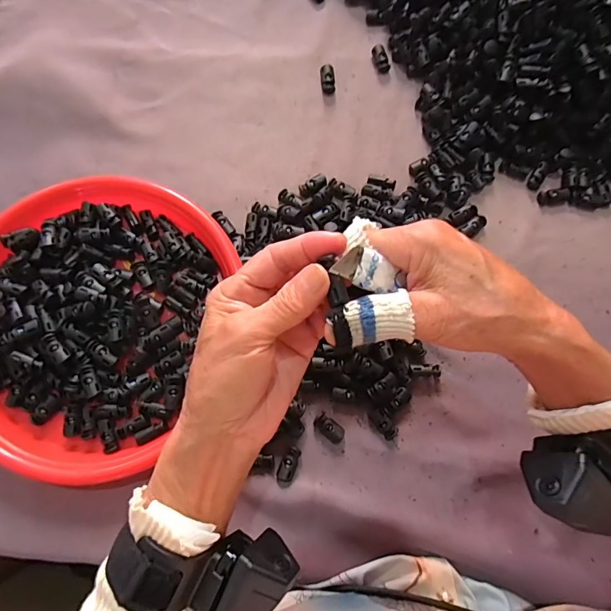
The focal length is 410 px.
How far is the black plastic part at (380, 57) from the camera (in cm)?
42.6
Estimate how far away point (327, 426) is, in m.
0.349
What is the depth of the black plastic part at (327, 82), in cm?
41.9
